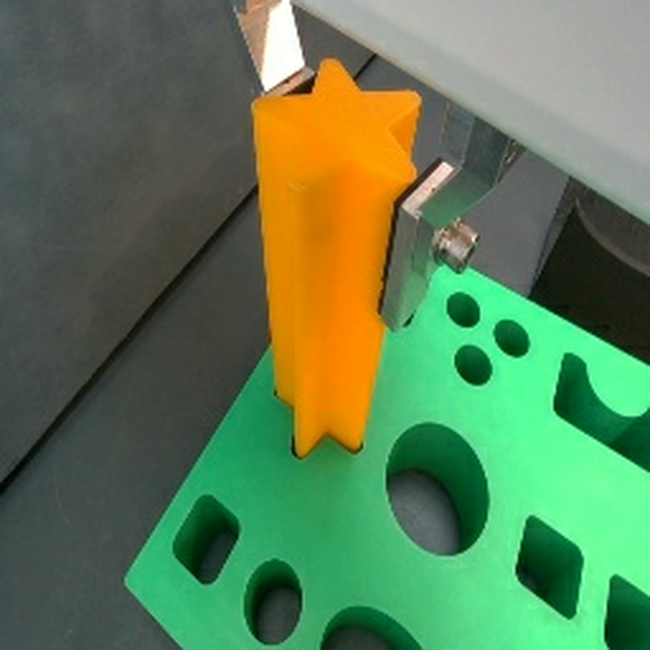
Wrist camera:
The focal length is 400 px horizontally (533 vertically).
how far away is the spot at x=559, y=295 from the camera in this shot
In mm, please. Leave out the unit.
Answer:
309
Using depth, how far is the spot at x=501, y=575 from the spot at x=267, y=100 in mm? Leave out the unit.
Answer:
186
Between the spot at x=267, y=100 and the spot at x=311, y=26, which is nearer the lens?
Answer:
spot at x=267, y=100
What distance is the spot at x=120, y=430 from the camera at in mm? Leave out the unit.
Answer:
278
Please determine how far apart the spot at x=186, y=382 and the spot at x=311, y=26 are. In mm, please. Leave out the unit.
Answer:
341
